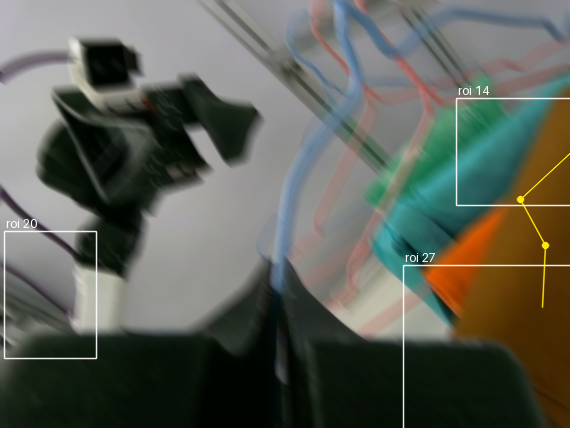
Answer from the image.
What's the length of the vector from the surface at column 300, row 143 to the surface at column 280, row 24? They're about 232 mm apart.
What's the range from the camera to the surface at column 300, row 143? About 758 mm from the camera.
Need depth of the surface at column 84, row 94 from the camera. That's 284 mm.
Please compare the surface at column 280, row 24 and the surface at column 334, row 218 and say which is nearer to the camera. Should be the surface at column 280, row 24.
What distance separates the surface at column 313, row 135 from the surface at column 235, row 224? About 262 mm.
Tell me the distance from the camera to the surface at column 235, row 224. The depth is 791 mm.
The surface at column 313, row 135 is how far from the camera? The surface at column 313, row 135 sits about 758 mm away.
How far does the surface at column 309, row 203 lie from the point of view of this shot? 814 mm from the camera.
